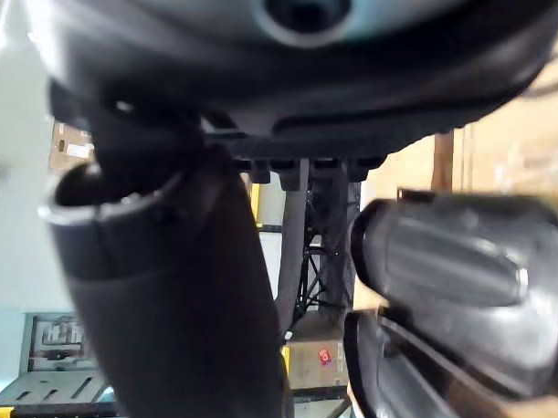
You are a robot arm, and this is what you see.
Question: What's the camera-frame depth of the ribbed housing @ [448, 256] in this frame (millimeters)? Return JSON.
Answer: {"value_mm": 186}

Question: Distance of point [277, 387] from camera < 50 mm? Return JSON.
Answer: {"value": false}

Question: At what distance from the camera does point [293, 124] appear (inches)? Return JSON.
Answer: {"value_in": 2.3}

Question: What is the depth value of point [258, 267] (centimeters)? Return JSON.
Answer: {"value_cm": 7.0}

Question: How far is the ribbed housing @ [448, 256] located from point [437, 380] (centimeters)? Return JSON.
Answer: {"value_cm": 8.8}

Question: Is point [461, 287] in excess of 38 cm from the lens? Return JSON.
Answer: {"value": false}

